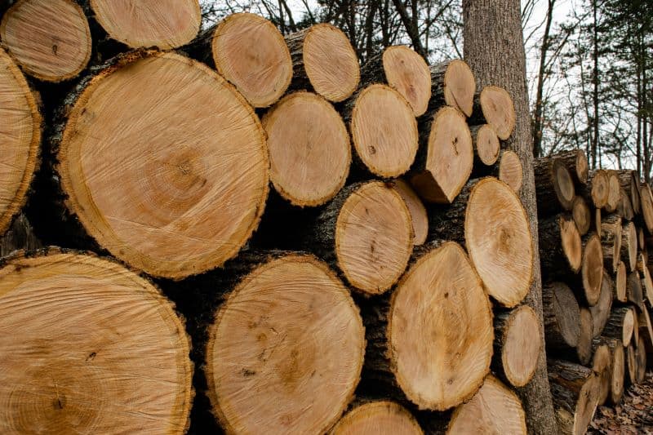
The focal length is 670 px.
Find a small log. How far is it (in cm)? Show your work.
Pixel: (307, 148)
Edge pixels: (298, 92), (316, 205)
Apparent size = √((316 - 298)² + (205 - 92)²) = 114 px
Actual size ≈ 29.0 cm
Distance from the camera = focal length × actual size / apparent size = 670 × 29.0 / 114 = 170.4 cm
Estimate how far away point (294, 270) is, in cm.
147.9
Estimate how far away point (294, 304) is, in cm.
147.8
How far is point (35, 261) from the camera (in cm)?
113.1
